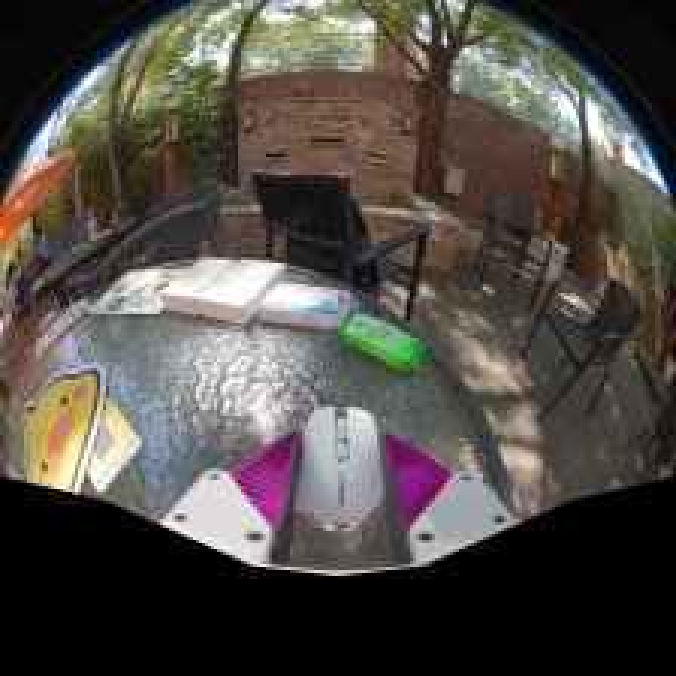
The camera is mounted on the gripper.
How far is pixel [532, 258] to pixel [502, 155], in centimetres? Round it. Roughly 291 cm in a straight line.
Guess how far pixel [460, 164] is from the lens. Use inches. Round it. Looks like 124 in.
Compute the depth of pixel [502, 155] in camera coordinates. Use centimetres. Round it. Around 287 cm.
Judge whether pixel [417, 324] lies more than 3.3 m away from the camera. No
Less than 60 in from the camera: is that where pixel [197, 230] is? Yes
